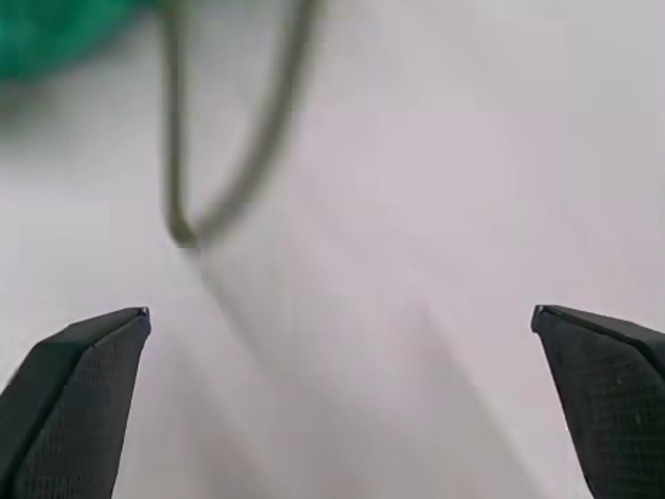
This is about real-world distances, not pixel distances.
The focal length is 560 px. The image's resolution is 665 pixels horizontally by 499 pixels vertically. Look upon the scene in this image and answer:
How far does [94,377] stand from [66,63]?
103 mm

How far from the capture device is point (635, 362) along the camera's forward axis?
7.7 cm

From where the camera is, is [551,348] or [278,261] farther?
[278,261]

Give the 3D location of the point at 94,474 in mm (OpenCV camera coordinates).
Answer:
(-32, 30, 72)

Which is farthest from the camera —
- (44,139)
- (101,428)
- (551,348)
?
(44,139)

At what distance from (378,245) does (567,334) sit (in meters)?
0.077

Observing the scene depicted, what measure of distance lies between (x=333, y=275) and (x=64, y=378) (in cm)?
10.1

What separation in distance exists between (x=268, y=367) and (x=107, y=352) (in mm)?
73

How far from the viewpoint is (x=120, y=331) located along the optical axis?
0.285ft

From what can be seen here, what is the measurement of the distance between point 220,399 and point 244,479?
0.070 ft

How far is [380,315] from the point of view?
165mm

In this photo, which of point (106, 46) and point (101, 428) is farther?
point (106, 46)

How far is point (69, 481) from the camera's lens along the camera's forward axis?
0.065 metres

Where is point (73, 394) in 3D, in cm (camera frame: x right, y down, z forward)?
(-3.3, 1.8, 6.7)

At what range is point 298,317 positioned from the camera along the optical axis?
0.156 metres

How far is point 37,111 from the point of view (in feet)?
0.459

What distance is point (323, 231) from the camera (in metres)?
0.161

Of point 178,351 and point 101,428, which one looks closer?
point 101,428

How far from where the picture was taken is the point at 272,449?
0.145m

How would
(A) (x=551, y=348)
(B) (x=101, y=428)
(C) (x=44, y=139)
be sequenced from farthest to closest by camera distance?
(C) (x=44, y=139), (A) (x=551, y=348), (B) (x=101, y=428)

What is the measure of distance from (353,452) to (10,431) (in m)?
0.110

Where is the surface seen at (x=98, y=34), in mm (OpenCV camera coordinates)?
(-62, -58, 147)

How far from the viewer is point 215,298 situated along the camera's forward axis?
5.74 inches
